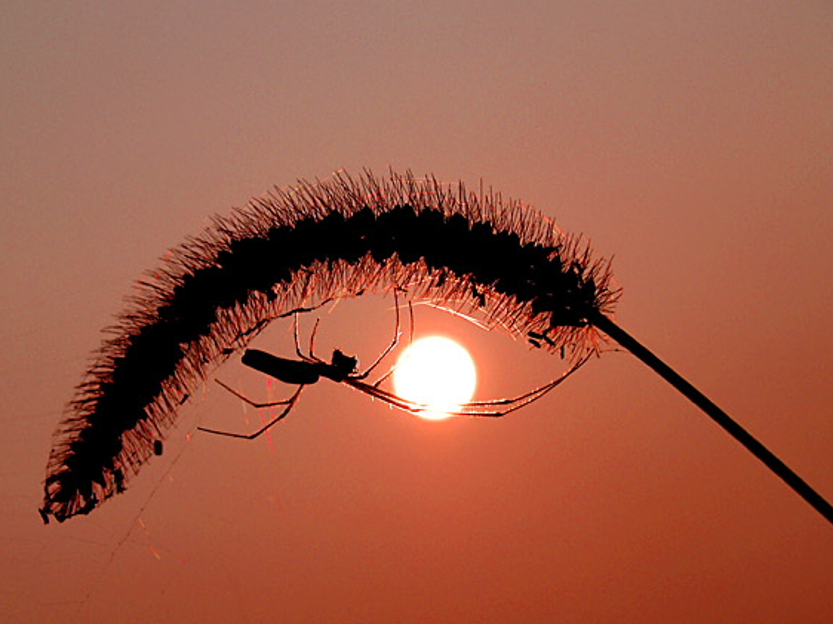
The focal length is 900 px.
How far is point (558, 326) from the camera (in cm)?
8.6
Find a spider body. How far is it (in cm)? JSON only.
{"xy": [300, 366], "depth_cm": 8.7}
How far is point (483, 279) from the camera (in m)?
0.086
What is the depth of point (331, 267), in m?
0.088
